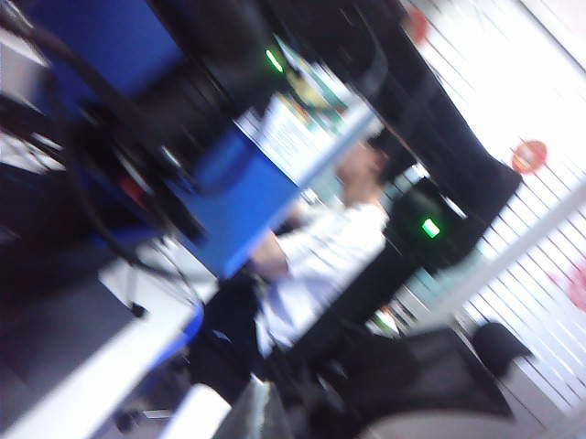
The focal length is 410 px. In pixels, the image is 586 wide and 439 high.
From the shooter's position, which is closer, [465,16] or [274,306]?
[274,306]

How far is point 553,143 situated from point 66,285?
186.7cm

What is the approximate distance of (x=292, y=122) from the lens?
2.351 feet

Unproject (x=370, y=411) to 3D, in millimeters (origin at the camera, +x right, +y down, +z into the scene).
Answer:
(204, 559, 1224)

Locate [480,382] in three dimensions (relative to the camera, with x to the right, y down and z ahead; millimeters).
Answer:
(542, 490, 1262)

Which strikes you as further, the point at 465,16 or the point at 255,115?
the point at 465,16

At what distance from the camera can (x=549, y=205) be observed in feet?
5.88

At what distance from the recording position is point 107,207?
0.25 m

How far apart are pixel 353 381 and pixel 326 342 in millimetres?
925

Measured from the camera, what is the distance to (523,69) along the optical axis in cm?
168.4

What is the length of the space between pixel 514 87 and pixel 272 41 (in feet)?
5.76

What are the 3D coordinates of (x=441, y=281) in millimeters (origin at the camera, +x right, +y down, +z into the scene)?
(655, 282, 1934)

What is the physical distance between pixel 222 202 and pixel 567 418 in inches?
82.10

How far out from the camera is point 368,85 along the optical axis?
280 millimetres

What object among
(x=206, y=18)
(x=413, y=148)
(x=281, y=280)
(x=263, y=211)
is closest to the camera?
(x=206, y=18)

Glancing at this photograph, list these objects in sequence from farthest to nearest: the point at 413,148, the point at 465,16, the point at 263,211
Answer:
the point at 465,16, the point at 263,211, the point at 413,148

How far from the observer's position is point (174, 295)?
64.6 centimetres

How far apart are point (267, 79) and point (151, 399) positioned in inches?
56.51

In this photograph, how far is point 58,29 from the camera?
2.411 ft

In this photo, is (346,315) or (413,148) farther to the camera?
(346,315)

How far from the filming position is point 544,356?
6.360 feet

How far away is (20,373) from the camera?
32.0 centimetres

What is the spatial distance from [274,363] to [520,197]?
1668 mm
